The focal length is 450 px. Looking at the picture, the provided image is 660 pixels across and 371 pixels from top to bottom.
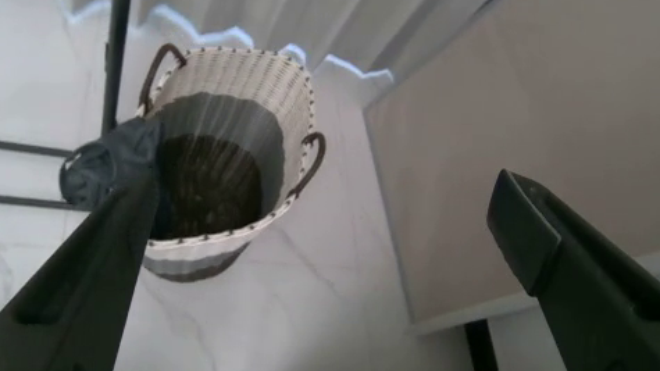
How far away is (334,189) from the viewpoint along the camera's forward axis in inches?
55.97

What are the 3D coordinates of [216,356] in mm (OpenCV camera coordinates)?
(-274, 411, 1042)

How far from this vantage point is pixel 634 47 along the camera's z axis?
38.26 inches

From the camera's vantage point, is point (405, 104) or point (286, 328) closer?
point (286, 328)

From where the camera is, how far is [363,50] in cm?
163.8

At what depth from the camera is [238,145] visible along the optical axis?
115.1 cm

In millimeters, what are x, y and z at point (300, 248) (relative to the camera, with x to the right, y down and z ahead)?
(-86, 180, 1277)

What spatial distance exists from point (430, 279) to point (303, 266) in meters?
0.367

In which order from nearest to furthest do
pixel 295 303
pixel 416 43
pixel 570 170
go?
pixel 570 170, pixel 295 303, pixel 416 43

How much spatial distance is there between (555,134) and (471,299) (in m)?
0.455

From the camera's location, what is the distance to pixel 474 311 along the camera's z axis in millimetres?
1173

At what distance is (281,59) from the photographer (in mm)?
956

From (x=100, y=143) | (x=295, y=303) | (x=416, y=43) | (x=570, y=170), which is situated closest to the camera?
(x=100, y=143)

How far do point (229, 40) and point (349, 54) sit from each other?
43.8 centimetres

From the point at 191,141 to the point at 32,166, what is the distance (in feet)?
1.278

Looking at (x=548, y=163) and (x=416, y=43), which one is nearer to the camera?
(x=548, y=163)

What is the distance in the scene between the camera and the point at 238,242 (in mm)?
769

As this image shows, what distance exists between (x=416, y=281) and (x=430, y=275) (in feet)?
0.175

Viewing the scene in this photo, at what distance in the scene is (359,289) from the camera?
1311mm

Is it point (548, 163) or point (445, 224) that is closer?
point (548, 163)

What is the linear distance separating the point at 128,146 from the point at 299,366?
74.9 centimetres

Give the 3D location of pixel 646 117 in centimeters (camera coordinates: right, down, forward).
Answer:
(62.4, -13.4, 93.3)

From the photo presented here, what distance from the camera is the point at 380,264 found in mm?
1381
